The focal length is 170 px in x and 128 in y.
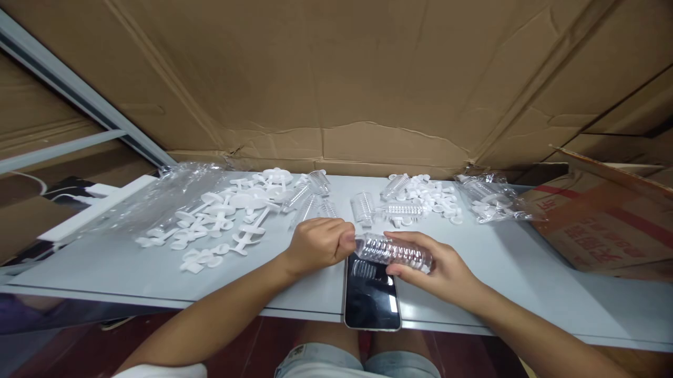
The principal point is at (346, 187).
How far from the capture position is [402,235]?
208mm

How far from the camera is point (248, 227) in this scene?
12.43 inches

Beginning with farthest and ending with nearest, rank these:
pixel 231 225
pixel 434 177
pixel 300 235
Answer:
pixel 434 177 > pixel 231 225 > pixel 300 235

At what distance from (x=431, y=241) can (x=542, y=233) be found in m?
0.333

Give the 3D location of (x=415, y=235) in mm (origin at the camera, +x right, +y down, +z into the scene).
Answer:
(84, 77, 202)

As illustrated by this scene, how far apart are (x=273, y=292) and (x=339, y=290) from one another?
3.99 inches

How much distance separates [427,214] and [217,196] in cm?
47.7

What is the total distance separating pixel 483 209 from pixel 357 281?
0.331 metres

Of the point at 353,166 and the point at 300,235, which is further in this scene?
the point at 353,166

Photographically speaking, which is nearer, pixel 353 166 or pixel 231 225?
pixel 231 225

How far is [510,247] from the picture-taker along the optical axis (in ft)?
1.033

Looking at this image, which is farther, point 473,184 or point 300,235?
point 473,184

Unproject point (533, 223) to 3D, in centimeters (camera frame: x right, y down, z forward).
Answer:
(39.1, 9.7, 34.7)

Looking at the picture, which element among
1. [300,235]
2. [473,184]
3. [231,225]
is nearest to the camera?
[300,235]

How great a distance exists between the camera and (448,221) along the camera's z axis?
359mm

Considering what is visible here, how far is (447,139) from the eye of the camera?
39.8 cm

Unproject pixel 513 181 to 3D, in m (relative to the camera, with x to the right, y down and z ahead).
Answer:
(0.473, -0.025, 0.471)

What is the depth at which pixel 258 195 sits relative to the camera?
39.4 cm

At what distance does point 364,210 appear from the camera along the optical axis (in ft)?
1.202

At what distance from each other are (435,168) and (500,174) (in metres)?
0.169

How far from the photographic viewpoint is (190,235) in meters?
0.323

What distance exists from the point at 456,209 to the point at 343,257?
0.304 metres

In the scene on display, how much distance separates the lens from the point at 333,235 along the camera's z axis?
193 millimetres
